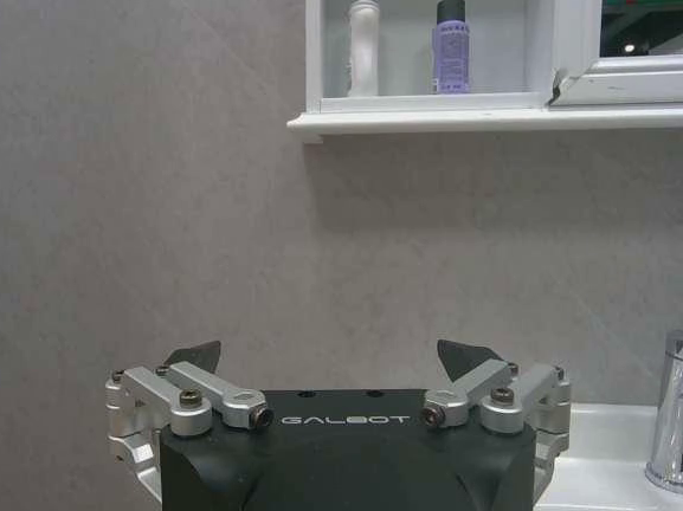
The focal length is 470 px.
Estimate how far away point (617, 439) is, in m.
0.615
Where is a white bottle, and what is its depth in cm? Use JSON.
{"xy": [363, 12], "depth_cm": 56.5}
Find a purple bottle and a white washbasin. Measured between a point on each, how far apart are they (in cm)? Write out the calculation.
Purple bottle: pixel (452, 30), depth ≈ 55.6 cm
White washbasin: pixel (600, 484), depth ≈ 57.3 cm
Offset across the image ≈ 58.7 cm
Depth offset = 57.3 - 55.6 = 1.7 cm
Distance = √(offset across the image² + depth offset²) = √(58.7² + 1.7²) = 58.7 cm
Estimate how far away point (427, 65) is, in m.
0.631
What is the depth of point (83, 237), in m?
0.710
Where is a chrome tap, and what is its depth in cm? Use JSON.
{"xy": [665, 466], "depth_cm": 56.7}
